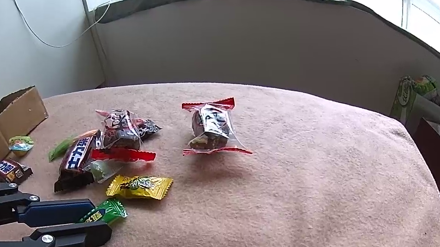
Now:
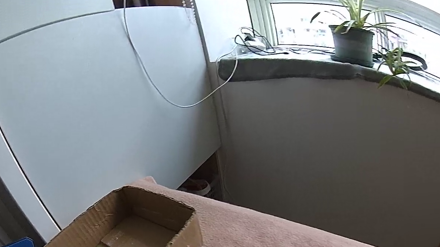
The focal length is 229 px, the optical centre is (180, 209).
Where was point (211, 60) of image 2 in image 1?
[90, 9]
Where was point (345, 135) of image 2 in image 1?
[209, 43]
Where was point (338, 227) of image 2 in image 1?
hidden
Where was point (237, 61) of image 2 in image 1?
[109, 5]
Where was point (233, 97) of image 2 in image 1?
[109, 35]
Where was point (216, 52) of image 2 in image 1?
[94, 3]
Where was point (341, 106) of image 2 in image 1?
[201, 20]
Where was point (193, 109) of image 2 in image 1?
[72, 50]
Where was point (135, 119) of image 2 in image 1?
[19, 60]
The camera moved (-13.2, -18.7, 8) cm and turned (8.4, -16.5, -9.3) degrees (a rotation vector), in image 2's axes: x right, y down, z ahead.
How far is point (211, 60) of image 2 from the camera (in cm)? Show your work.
In image 1: (90, 9)
Lens distortion: too large to triangulate
Depth by eye ~ 61.1 cm
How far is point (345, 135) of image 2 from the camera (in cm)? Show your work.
In image 1: (209, 43)
Lens distortion: too large to triangulate
Depth by eye ~ 49.1 cm
